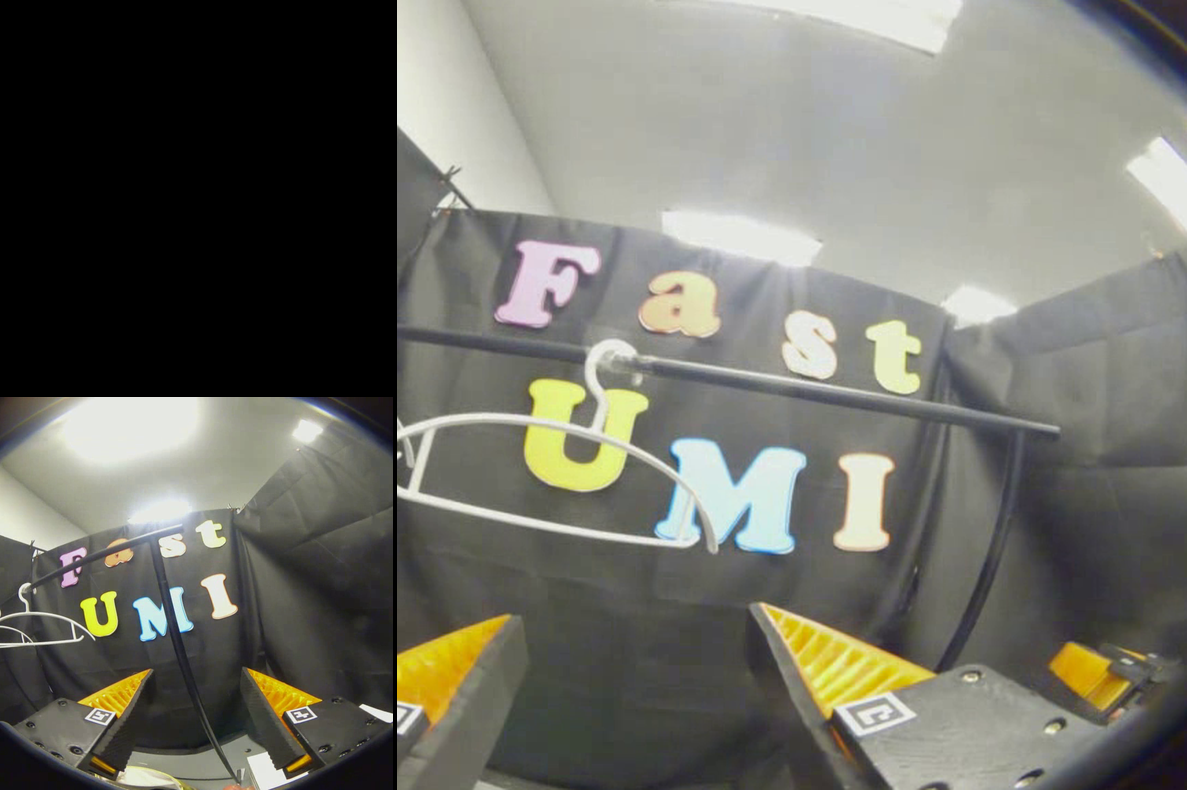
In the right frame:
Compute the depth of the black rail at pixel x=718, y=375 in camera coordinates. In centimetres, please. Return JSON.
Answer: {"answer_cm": 39.6}
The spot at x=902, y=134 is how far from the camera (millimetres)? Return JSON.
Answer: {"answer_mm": 2074}
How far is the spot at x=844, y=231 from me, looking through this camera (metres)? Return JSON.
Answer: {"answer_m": 2.982}
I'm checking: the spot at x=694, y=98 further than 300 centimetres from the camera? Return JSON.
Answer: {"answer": false}
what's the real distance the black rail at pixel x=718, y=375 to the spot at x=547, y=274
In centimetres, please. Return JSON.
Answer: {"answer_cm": 109.9}
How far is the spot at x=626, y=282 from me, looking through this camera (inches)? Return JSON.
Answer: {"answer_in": 49.0}
